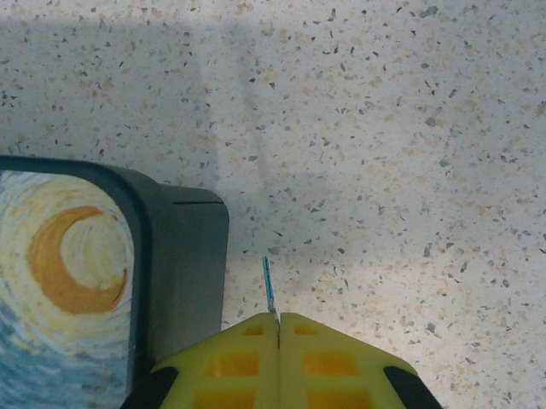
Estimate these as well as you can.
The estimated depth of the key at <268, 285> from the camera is 14cm.
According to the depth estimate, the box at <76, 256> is 6cm from the camera.
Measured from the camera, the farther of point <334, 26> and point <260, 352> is point <334, 26>.
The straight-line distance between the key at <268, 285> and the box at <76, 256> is 9cm.
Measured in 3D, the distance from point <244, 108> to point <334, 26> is 5cm.
